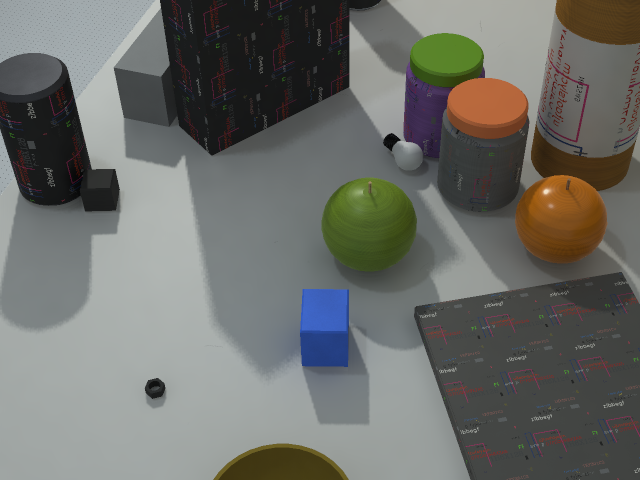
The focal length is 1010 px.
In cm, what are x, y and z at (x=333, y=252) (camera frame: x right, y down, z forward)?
(1.1, 1.0, 80.7)

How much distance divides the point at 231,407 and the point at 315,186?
0.804 feet

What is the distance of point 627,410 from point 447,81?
314 millimetres

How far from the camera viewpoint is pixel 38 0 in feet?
8.779

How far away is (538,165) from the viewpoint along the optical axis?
0.906 m

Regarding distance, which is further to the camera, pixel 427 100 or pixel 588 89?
pixel 427 100

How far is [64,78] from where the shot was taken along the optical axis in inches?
32.46

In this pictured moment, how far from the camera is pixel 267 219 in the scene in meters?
0.875

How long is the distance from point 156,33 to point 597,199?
448mm

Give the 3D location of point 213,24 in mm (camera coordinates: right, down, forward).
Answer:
(-89, -181, 845)

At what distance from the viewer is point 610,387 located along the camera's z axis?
0.729m

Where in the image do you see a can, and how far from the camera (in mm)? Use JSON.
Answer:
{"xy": [42, 128], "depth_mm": 828}

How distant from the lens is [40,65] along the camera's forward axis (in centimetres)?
83.3

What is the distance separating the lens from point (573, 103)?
832 mm

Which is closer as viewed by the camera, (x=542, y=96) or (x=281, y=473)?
(x=281, y=473)

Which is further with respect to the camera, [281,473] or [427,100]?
[427,100]

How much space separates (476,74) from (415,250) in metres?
0.163

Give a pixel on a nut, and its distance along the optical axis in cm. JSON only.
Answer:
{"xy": [153, 384], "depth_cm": 75.0}

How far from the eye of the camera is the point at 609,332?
76.4 centimetres
